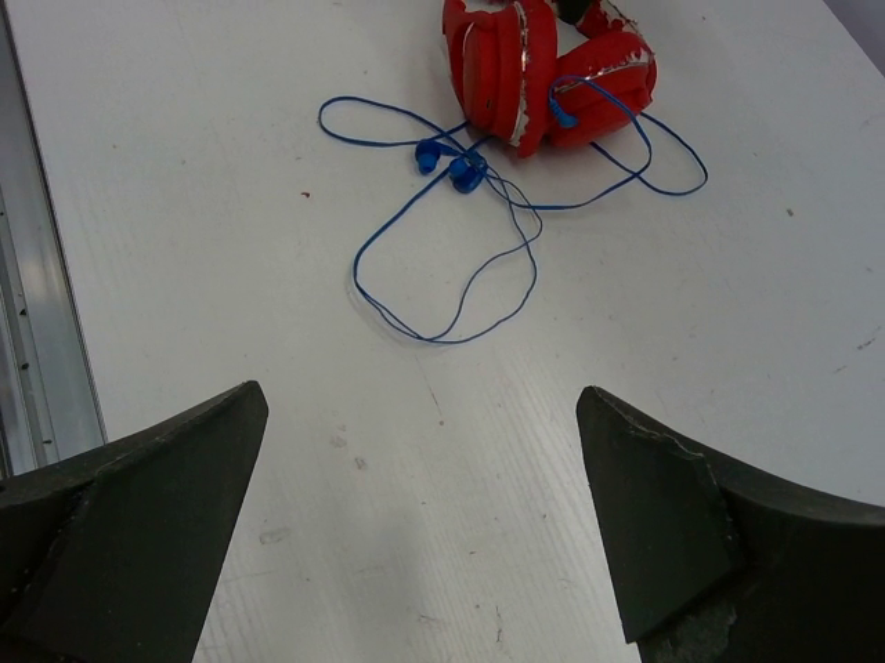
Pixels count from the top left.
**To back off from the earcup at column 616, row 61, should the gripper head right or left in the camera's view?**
Left

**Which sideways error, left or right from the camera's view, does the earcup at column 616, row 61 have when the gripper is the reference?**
Right

